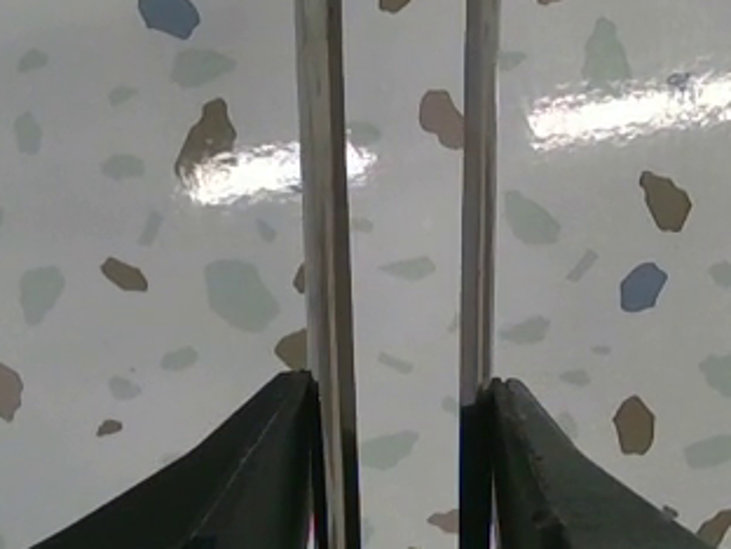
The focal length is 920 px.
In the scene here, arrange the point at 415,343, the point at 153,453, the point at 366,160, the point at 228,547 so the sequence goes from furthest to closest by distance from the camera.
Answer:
the point at 153,453 > the point at 415,343 > the point at 366,160 > the point at 228,547

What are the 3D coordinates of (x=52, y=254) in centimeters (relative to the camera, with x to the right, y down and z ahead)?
(-8.7, -0.6, 26.4)

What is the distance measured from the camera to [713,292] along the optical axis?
0.820ft

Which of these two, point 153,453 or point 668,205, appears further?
point 153,453

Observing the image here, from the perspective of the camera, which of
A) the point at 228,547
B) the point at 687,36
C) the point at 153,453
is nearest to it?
the point at 228,547

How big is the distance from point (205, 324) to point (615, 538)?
199 millimetres

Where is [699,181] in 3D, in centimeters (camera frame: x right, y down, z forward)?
(9.0, -2.5, 23.8)

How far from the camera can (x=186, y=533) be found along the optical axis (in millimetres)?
86

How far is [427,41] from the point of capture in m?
0.230

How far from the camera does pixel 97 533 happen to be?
87 mm

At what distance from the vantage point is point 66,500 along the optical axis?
0.298m

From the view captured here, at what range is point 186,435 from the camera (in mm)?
285

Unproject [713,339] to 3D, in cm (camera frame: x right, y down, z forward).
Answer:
(10.0, 1.9, 25.6)

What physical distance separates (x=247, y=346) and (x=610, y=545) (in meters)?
0.198

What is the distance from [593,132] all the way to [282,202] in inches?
3.38

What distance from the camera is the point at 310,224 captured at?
25.3 centimetres

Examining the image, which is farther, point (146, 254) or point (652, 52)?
point (146, 254)

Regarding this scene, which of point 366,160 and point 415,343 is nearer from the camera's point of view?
point 366,160

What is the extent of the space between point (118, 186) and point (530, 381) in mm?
128

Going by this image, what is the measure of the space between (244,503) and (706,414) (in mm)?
206

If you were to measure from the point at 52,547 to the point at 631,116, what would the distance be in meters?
0.189

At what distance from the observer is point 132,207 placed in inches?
10.09

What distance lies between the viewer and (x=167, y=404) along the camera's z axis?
28.1 cm
